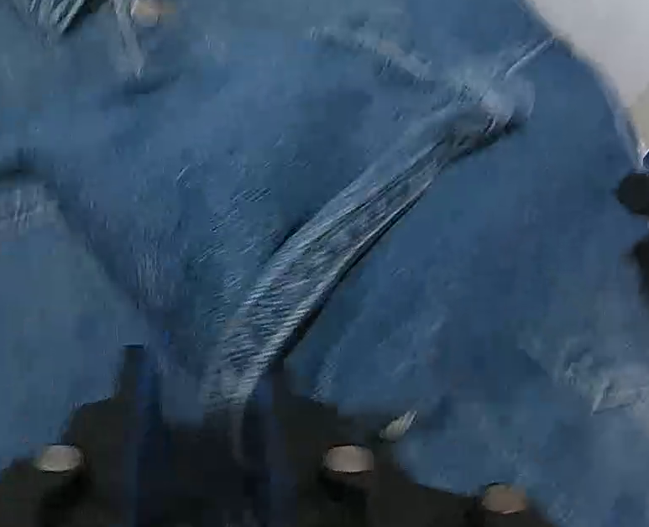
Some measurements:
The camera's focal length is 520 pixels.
In camera coordinates, the point at [477, 377] has a depth of one hundred sixty-six millimetres.
From where the picture was taken, the point at [370, 487] is about seventy-four millimetres away.
Given the point at [290, 442] and the point at [121, 127], the farther one from the lens is the point at [121, 127].
The point at [386, 466] lies at a distance from the point at [370, 487] of about six millimetres.
